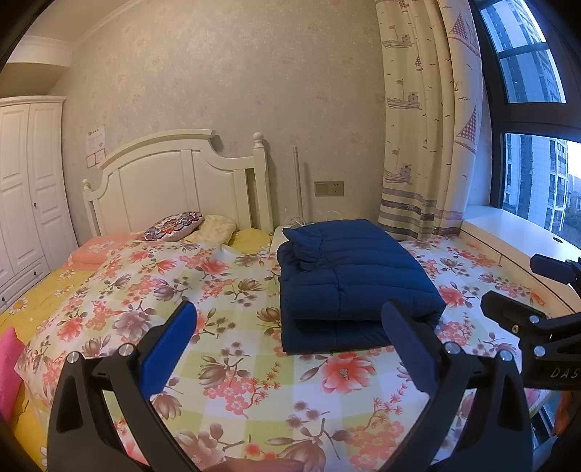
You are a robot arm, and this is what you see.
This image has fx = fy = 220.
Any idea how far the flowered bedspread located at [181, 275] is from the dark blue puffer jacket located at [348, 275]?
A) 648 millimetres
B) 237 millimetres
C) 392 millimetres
C)
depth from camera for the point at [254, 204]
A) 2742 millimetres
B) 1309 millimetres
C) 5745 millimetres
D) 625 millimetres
B)
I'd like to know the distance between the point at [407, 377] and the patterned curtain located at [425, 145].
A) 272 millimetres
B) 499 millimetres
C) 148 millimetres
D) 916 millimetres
D)
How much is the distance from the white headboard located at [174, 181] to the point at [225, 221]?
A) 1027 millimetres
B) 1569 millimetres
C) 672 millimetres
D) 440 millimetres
D)
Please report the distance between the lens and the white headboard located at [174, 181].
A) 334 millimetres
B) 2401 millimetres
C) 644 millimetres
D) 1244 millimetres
D)
